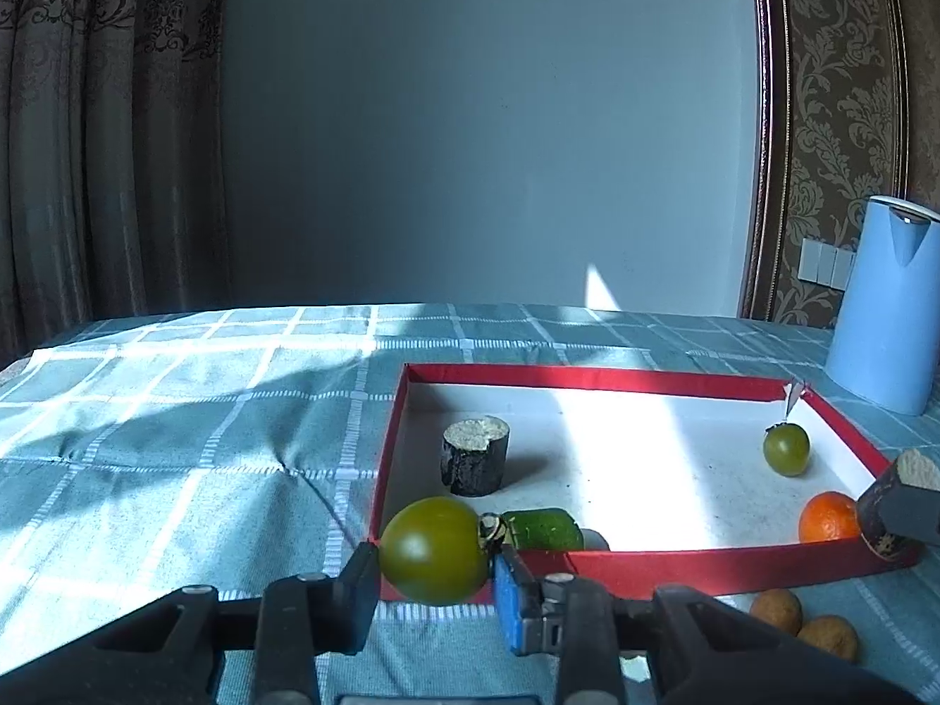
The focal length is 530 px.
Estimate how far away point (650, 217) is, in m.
0.996
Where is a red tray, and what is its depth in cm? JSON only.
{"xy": [699, 563], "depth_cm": 19.2}
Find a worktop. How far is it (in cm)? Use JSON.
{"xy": [136, 473], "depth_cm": 28.1}
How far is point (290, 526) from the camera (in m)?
0.249
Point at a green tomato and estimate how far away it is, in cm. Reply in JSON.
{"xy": [433, 558], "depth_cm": 13.7}
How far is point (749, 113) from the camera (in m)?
0.804
